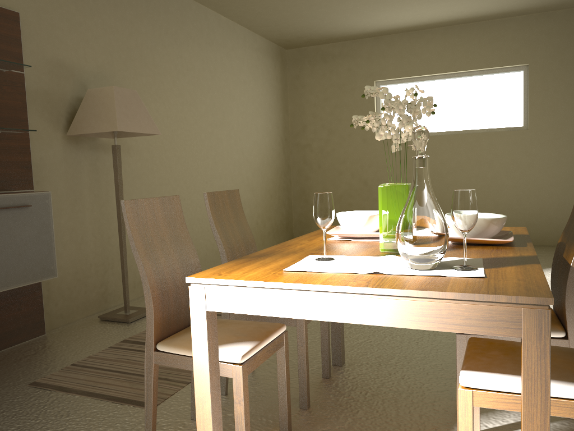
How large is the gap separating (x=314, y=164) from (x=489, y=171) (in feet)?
8.31

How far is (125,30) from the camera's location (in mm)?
4415

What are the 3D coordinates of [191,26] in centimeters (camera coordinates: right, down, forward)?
(-103, -204, 537)

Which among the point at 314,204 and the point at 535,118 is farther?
the point at 535,118

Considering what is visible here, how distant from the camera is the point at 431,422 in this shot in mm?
2148

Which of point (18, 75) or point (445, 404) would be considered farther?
point (18, 75)

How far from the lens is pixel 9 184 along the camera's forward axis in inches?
131

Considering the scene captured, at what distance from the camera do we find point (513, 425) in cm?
210

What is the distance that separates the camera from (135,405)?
7.92 ft

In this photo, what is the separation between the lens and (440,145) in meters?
6.96

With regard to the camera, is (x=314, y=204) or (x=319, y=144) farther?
(x=319, y=144)

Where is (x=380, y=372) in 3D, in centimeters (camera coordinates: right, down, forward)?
(50, 85, 269)

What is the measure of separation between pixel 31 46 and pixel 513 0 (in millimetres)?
5185

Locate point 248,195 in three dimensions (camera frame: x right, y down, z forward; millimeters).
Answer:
(-507, -263, 6561)

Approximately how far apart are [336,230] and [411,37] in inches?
217

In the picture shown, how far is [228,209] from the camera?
259 cm

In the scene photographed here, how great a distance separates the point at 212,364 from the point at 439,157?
6065mm

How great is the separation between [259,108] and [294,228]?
81.6 inches

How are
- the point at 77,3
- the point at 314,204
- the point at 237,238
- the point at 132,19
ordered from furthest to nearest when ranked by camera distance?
the point at 132,19, the point at 77,3, the point at 237,238, the point at 314,204

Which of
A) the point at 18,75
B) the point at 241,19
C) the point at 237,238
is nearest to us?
the point at 237,238

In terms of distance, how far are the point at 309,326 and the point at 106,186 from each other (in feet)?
6.86

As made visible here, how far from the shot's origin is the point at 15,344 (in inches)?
133

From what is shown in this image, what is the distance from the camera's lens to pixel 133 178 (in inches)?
178
